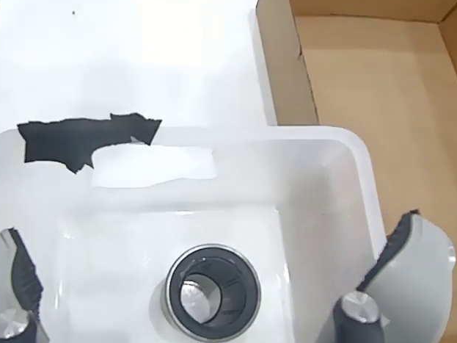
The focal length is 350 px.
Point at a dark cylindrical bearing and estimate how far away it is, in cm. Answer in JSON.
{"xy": [210, 295], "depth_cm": 24.6}
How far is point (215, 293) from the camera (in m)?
0.24
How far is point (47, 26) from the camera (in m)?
0.30
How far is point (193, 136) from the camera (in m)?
0.18
